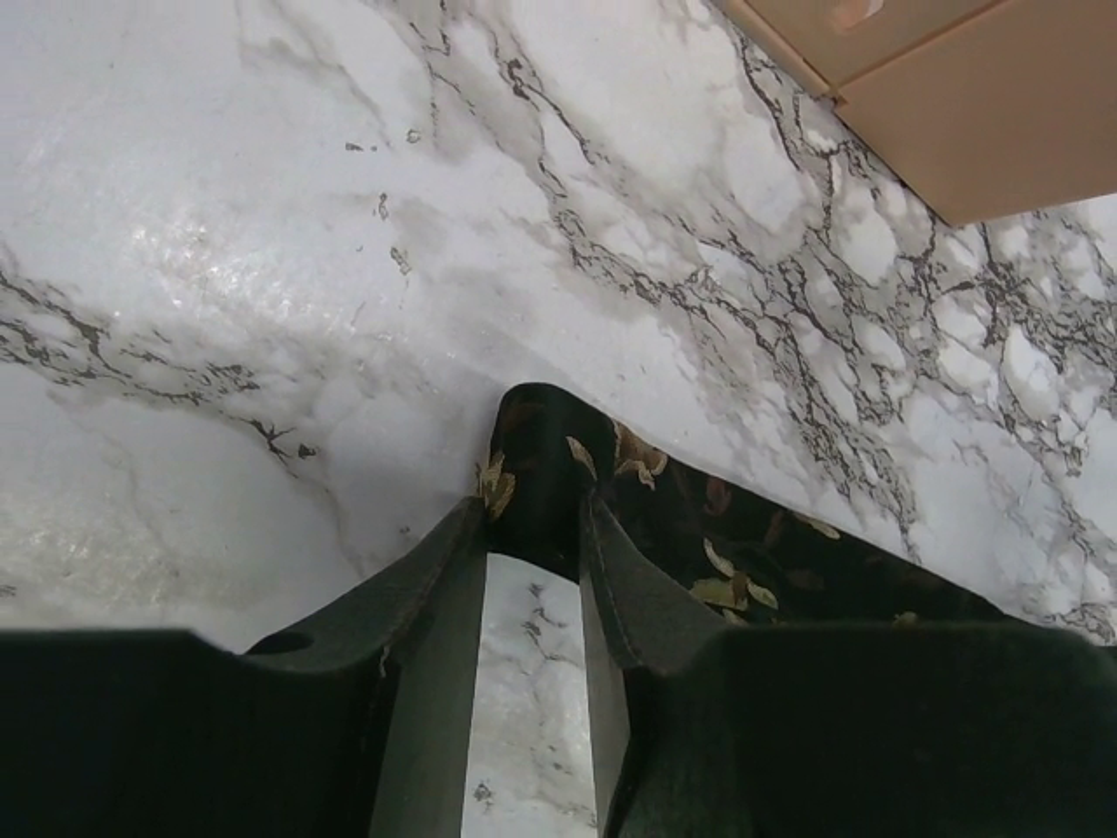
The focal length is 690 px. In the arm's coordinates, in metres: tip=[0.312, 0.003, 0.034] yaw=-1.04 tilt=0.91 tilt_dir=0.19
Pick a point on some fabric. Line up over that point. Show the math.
Fabric: pixel (761, 563)
Where the gripper would land: (522, 509)
Gap right in the image ≈ 0.074 m
Gap up in the image ≈ -0.020 m
Image right, in the arm's axes = (cos(yaw), sin(yaw)) = (cos(-1.04), sin(-1.04)) = (0.506, -0.862)
Image up, in the arm's axes = (-sin(yaw), cos(yaw)) = (0.862, 0.506)
Move = gap right · image right + gap up · image up = 0.074 · (0.506, -0.862) + (-0.020) · (0.862, 0.506) = (0.020, -0.074) m
Target = tip + move = (0.312, 0.003) + (0.020, -0.074) = (0.332, -0.071) m
Length of the move = √(0.020² + (-0.074)²) = 0.077 m
Already lined up (within 0.02 m)? 0.077 ≥ 0.02, so no
